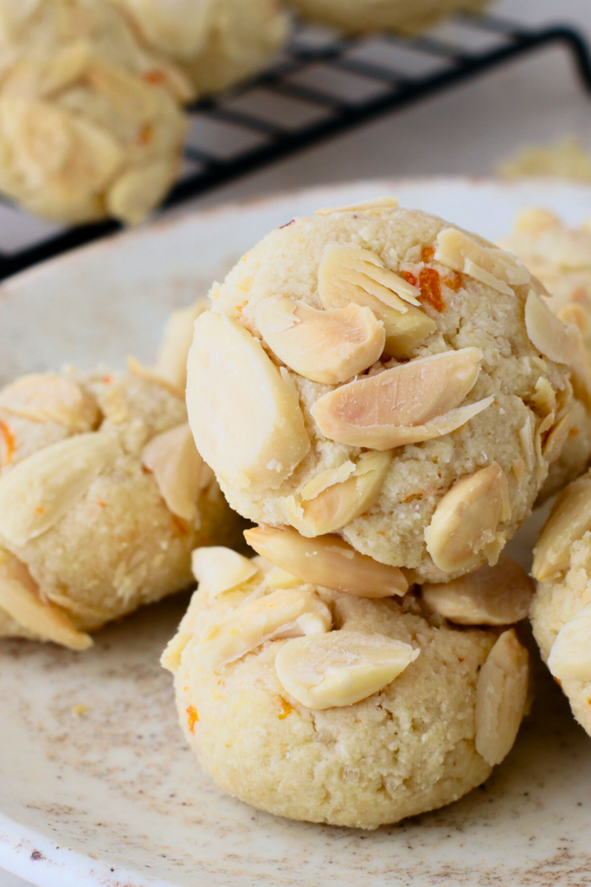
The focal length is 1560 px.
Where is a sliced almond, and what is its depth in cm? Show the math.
Location: (242, 407)
Opposite edges: (207, 311), (273, 487)
Apparent size = √((273 − 207)² + (487 − 311)²) = 188 px
True size ≈ 2.0 cm
Depth = focal length × true size / apparent size = 1560 × 2.0 / 188 = 16.6 cm
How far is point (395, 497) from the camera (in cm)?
16.7
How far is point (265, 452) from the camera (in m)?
0.164
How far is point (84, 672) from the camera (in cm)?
20.7
